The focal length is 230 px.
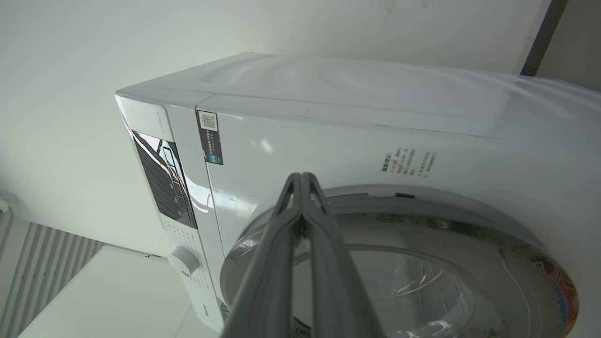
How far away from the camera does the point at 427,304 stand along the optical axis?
41.9 cm

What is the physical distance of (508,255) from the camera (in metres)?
0.223

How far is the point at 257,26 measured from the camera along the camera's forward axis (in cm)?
71.8

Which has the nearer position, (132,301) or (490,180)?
(490,180)

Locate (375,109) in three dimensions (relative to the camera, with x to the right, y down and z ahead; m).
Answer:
(0.088, -0.065, 0.262)

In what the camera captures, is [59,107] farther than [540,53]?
Yes

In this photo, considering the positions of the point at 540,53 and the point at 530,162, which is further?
the point at 540,53

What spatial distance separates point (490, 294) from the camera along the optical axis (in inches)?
10.89

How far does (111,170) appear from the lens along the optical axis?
1.163 meters

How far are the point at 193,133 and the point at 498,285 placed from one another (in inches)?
15.80

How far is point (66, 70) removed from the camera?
90.9 cm

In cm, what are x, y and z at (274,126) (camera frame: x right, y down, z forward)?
(-2.4, -4.1, 24.3)

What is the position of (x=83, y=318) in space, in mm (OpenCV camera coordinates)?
(-1143, 818, 1176)

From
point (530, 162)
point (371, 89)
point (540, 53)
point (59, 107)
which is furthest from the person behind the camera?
point (59, 107)

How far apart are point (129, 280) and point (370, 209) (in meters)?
1.727

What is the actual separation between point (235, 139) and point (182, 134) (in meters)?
0.072

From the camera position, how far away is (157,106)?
0.892 feet

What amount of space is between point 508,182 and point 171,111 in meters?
0.372

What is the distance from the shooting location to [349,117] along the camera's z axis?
23.4 centimetres

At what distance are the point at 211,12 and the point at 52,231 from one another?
205.5 cm

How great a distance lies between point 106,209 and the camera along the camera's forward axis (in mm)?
1351

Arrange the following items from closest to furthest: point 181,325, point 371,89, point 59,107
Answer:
point 371,89, point 59,107, point 181,325

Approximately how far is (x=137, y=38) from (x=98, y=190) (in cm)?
92.8
